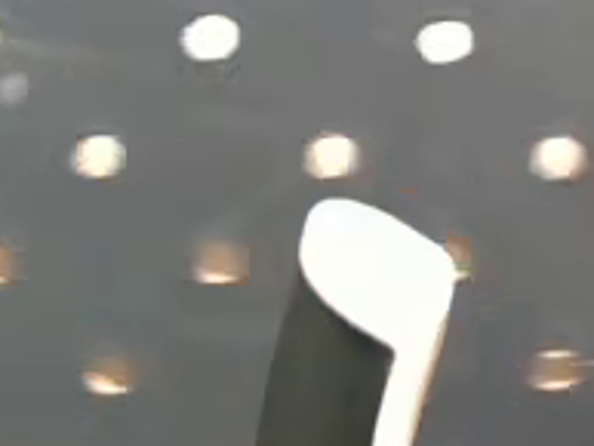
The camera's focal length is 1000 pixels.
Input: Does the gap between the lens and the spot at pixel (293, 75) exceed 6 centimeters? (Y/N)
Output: Y
